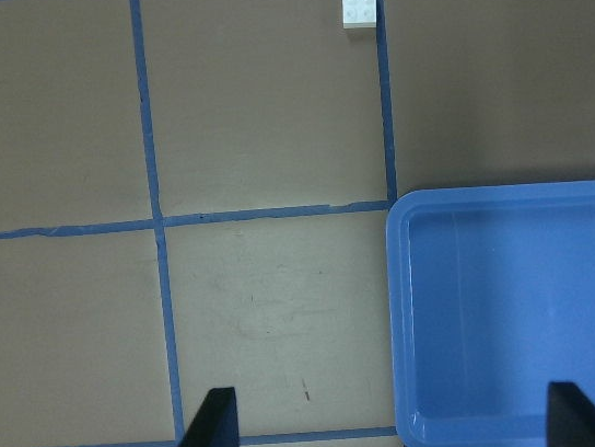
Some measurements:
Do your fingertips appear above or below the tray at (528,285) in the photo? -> below
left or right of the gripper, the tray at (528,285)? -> right
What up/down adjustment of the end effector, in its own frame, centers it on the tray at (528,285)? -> down 56 mm
